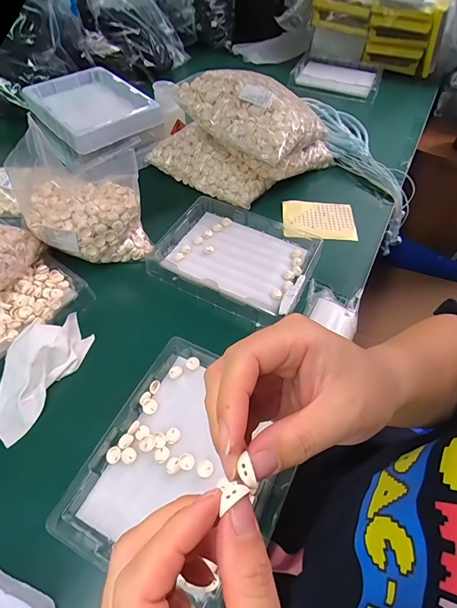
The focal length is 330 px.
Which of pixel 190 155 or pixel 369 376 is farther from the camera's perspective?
pixel 190 155

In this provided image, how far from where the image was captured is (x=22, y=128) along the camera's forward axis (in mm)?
809

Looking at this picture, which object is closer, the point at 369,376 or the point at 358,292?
the point at 369,376

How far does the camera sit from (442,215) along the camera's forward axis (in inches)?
40.19

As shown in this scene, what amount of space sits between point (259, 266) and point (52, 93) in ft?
1.888

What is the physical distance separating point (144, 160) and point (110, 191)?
0.631 feet

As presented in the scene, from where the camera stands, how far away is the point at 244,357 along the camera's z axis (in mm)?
151

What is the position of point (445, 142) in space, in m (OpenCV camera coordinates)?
(0.589, -0.439, 0.904)

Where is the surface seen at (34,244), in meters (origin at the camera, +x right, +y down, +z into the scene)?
(-0.273, -0.084, 0.470)

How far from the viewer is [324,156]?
652 mm

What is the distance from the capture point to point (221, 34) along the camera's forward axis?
1.063 m

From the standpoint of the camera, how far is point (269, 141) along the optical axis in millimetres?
513

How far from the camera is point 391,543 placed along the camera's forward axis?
0.226 meters

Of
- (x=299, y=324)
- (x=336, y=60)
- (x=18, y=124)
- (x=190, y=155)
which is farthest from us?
(x=336, y=60)

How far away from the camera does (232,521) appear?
0.421 ft

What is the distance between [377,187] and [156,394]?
55.4 centimetres

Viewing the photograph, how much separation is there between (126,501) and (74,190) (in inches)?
17.26

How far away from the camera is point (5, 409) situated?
1.224 feet

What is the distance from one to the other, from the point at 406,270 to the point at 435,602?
1044 mm

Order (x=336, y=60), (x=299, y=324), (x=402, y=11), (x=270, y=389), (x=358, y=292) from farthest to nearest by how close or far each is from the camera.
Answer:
1. (x=336, y=60)
2. (x=402, y=11)
3. (x=358, y=292)
4. (x=270, y=389)
5. (x=299, y=324)

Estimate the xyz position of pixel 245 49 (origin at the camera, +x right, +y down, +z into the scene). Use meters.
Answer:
(0.052, -0.769, 1.005)

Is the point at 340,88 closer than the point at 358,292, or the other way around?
the point at 358,292

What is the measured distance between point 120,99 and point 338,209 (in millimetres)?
478
